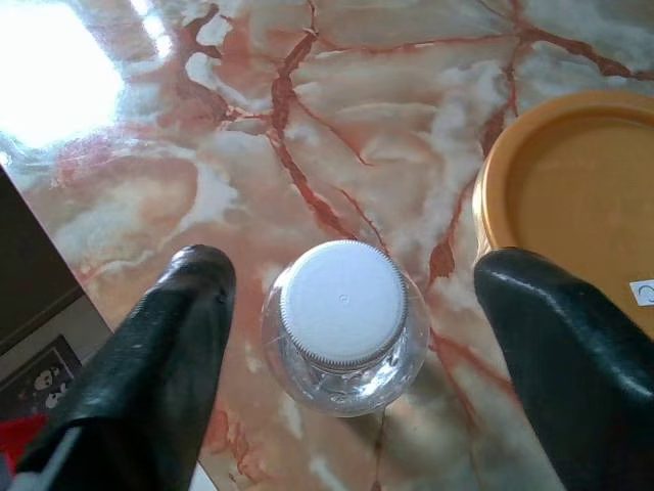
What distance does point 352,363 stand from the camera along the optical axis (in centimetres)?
8.5

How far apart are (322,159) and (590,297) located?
214 mm

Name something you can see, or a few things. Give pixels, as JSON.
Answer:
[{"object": "water bottle", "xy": [345, 324]}]

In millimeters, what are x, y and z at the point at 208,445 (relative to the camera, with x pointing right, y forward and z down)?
(-62, 207, 100)

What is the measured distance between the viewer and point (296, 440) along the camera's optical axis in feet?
0.676

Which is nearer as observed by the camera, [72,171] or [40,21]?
[72,171]

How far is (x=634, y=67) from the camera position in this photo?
28.6cm

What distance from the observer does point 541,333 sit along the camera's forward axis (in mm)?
76

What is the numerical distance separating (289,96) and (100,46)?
0.158 metres

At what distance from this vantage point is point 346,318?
8.8 centimetres

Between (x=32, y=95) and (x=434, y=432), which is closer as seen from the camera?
(x=434, y=432)

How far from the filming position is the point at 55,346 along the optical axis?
1004mm

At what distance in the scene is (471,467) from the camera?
0.648ft

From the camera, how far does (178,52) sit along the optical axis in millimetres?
309

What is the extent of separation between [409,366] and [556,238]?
3.82 inches

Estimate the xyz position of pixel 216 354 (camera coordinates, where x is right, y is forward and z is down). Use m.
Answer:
(-0.026, 0.091, 0.024)

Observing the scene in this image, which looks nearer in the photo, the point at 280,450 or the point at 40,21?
the point at 280,450

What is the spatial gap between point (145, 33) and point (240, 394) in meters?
0.279
